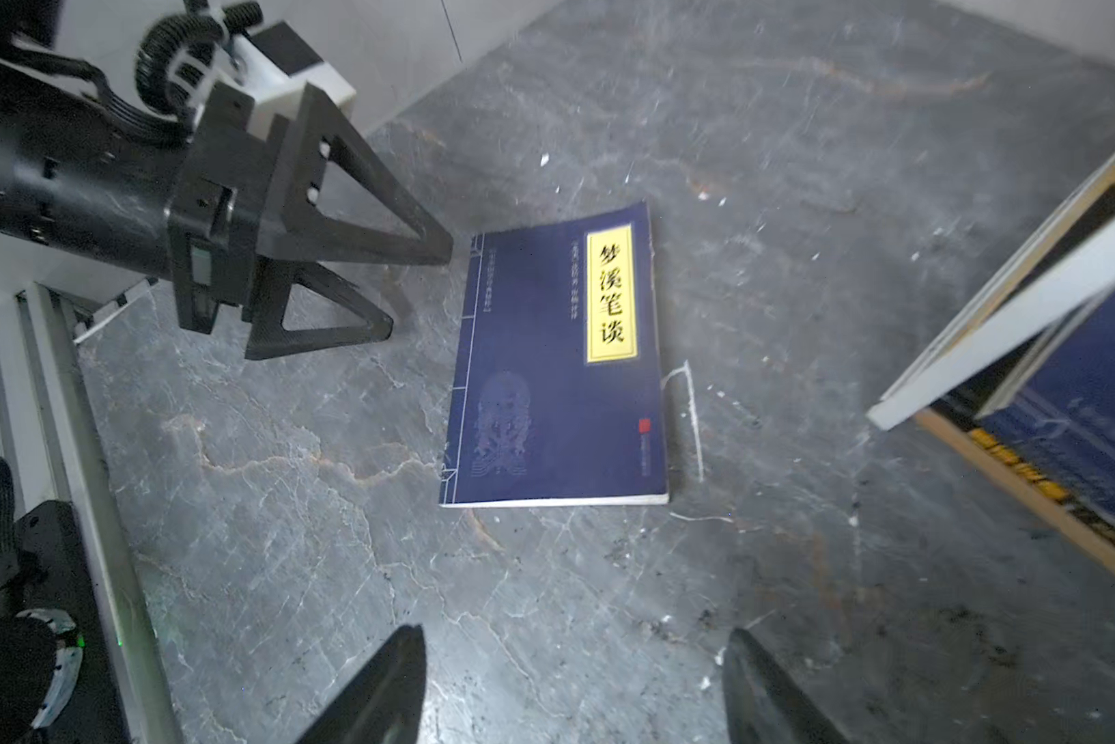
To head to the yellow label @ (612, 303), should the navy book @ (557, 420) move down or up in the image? up
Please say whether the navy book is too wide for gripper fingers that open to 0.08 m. Yes
